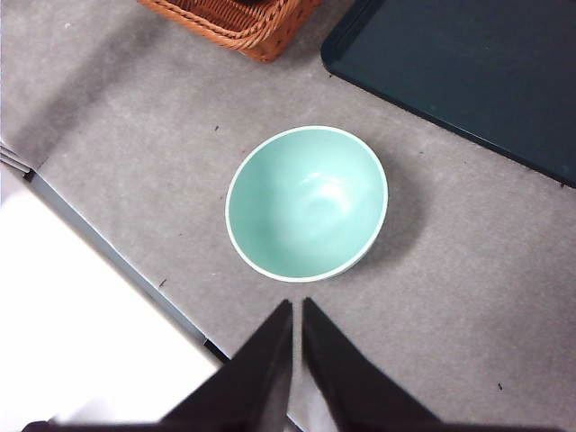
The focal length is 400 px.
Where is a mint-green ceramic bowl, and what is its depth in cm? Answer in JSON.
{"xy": [308, 202], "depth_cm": 34.5}
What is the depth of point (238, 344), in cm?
32.4
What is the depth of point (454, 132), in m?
0.331
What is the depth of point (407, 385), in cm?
28.1
